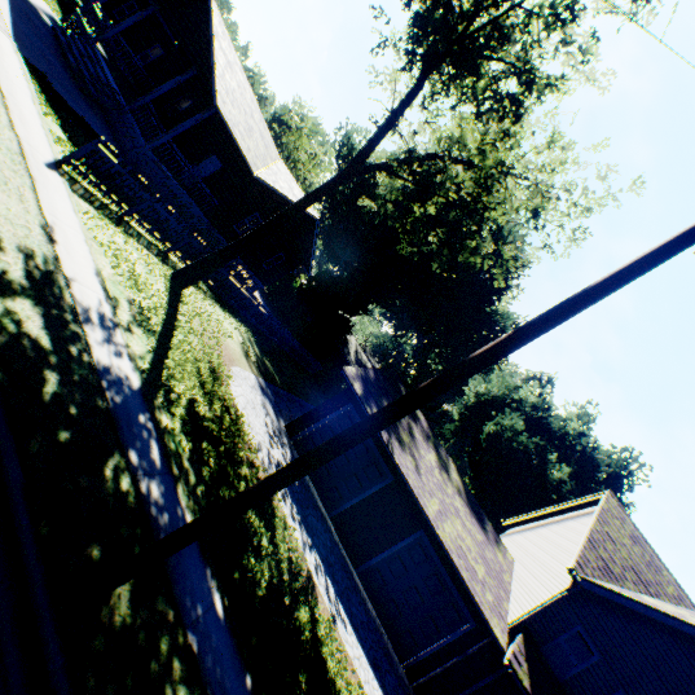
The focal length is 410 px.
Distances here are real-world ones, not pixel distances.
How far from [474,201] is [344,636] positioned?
584 inches

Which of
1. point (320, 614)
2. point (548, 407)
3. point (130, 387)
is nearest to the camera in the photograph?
point (130, 387)

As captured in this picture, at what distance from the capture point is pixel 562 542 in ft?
62.4

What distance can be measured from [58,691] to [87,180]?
11.8 metres

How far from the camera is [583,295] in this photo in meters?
4.63

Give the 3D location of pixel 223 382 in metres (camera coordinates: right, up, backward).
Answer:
(-4.03, -1.10, -13.40)

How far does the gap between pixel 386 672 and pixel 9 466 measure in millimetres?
13316

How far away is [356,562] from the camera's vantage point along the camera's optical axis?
16330 millimetres

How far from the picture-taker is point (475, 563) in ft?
53.0

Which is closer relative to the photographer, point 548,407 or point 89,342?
point 89,342

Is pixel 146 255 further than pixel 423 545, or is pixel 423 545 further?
pixel 423 545

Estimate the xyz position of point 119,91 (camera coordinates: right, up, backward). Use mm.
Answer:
(-10481, 11800, -18121)

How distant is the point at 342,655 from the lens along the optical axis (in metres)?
10.7

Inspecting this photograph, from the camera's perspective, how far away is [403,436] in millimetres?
17808

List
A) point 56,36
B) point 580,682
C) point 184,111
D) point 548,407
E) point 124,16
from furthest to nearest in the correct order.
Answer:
point 548,407, point 124,16, point 184,111, point 56,36, point 580,682

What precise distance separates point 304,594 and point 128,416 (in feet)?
21.6

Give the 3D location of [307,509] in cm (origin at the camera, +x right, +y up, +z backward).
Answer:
(-141, -557, -1472)

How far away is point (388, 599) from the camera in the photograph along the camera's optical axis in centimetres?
1595

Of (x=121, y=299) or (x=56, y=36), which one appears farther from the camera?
(x=56, y=36)

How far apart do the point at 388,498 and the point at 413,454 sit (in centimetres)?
204

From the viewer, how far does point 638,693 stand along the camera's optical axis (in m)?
14.4

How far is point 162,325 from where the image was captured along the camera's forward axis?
11.1m

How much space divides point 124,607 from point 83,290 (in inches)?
224
